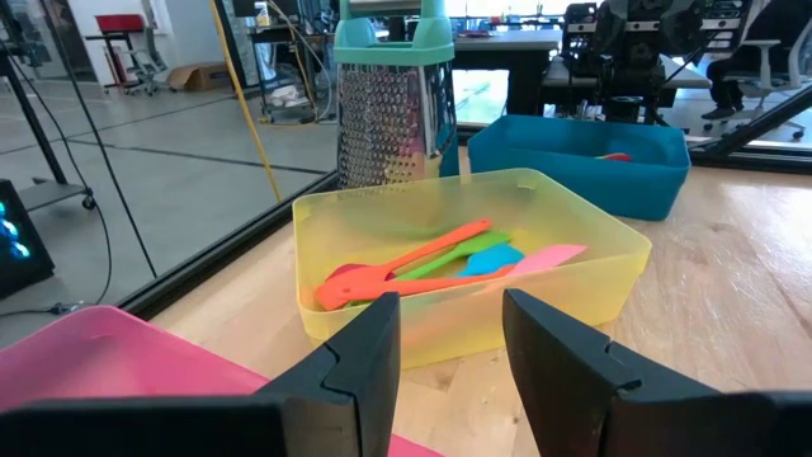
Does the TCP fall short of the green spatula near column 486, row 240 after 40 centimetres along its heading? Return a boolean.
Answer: False
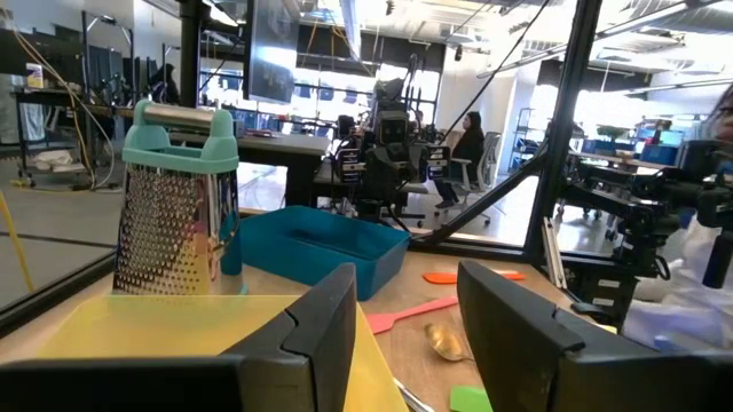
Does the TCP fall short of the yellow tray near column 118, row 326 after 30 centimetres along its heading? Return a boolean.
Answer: False
